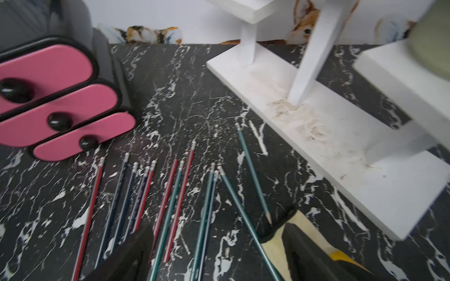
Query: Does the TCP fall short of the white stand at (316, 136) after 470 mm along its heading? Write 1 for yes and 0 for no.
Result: 0
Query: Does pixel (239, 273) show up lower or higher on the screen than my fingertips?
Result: lower
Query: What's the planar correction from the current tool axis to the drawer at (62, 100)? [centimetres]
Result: left: 24.2; up: 3.5
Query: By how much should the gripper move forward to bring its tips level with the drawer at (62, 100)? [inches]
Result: 7.1
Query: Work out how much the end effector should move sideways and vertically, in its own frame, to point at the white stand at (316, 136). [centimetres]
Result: right: 17.4; down: 3.0
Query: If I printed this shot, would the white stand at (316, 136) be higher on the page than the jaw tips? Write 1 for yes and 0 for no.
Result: 1
